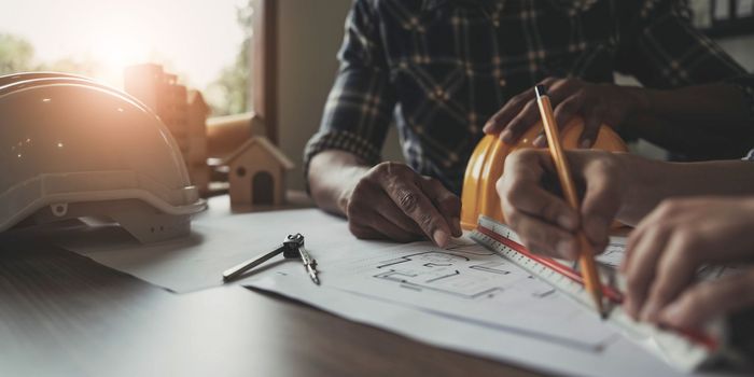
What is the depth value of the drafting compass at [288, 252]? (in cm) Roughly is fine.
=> I'd say 68 cm.
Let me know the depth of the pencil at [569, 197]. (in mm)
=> Looks like 530 mm.
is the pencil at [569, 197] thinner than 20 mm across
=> Yes
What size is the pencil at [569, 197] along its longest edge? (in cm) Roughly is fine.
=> Somewhere around 18 cm.
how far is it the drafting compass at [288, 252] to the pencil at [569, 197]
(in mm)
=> About 275 mm.
